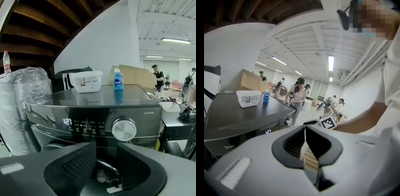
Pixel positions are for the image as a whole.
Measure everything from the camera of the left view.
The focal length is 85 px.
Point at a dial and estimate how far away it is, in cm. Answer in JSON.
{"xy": [123, 129], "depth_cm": 20.8}
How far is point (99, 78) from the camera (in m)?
0.416
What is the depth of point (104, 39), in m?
1.429
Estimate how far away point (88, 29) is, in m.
1.366
